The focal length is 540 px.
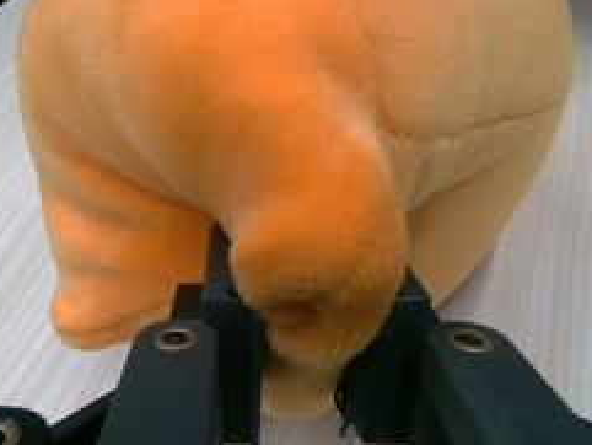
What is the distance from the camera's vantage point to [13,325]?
7.37 inches

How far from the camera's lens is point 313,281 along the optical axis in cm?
6.7

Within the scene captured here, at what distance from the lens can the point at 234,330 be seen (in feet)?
0.253

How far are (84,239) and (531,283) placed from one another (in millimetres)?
120

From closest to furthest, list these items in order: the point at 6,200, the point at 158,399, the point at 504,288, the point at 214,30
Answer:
the point at 158,399 → the point at 214,30 → the point at 504,288 → the point at 6,200

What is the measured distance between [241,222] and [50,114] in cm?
4.3

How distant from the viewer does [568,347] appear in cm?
14.0

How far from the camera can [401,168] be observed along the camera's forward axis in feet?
0.258

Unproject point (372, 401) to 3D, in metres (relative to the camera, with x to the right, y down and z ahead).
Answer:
(0.011, 0.027, 0.081)

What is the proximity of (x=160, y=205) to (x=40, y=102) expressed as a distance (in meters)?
0.027

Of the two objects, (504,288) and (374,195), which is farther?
(504,288)

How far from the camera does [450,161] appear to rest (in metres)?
0.085

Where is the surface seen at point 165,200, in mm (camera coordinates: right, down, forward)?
(-24, -4, 95)

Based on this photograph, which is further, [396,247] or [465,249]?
[465,249]

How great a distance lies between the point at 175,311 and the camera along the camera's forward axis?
0.287 feet

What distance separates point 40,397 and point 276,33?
0.464 feet

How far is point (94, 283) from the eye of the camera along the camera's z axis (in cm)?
10.6
